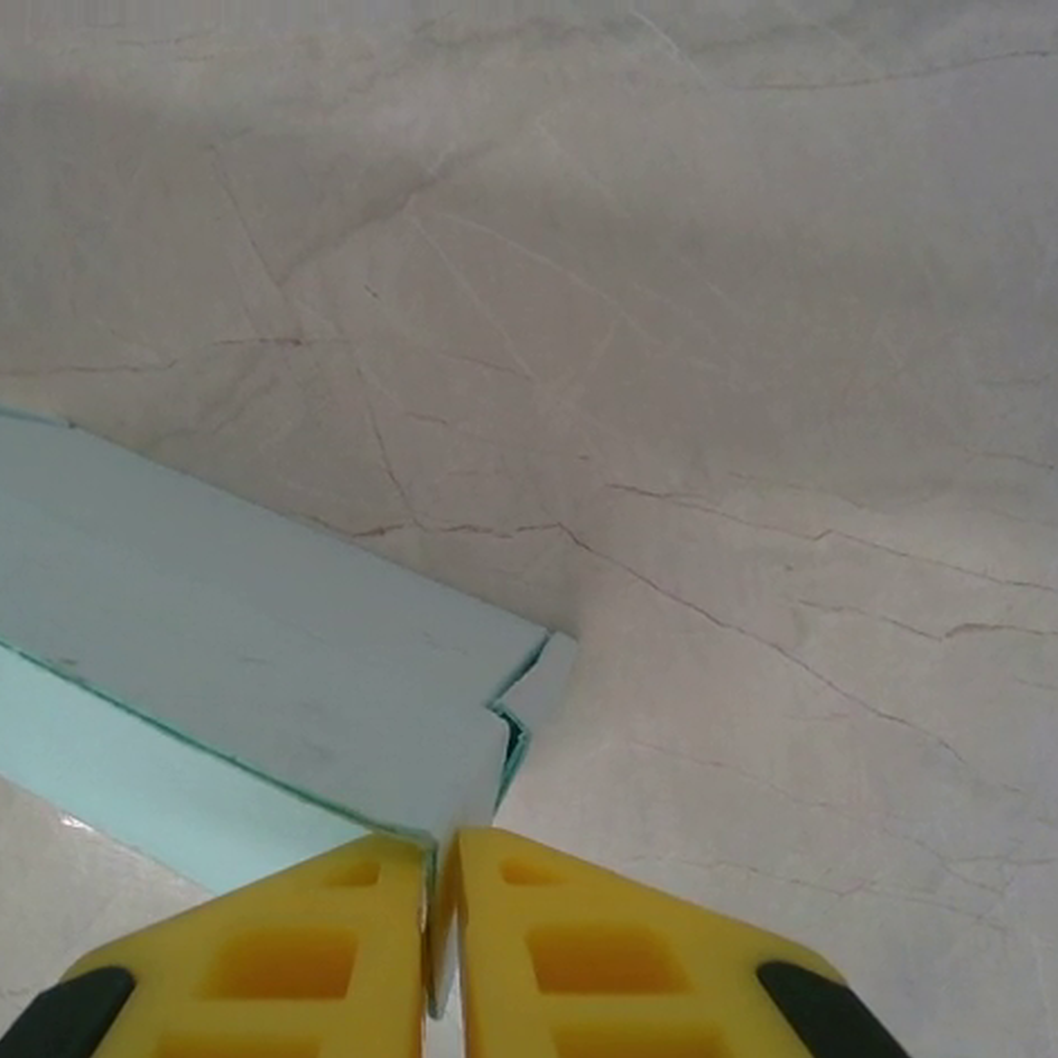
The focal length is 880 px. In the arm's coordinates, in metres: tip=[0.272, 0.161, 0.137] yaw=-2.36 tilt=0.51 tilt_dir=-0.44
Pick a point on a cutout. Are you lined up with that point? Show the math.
Cutout: at (592, 958)
Where the gripper would land: (533, 690)
Offset right in the image ≈ 0.016 m
Offset up in the image ≈ 0.001 m
Image right, in the arm's axes = (cos(yaw), sin(yaw)) = (cos(-2.36), sin(-2.36)) = (-0.710, -0.704)
Image up, in the arm's axes = (-sin(yaw), cos(yaw)) = (0.704, -0.710)
Move = offset right · image right + offset up · image up = 0.016 · (-0.710, -0.704) + 0.001 · (0.704, -0.710) = (-0.011, -0.012) m
New position = tip + move = (0.272, 0.161) + (-0.011, -0.012) = (0.261, 0.149) m
Distance to move = √((-0.011)² + (-0.012)²) = 0.016 m
Lined up (within 0.02 m)? 0.016 < 0.02, so yes
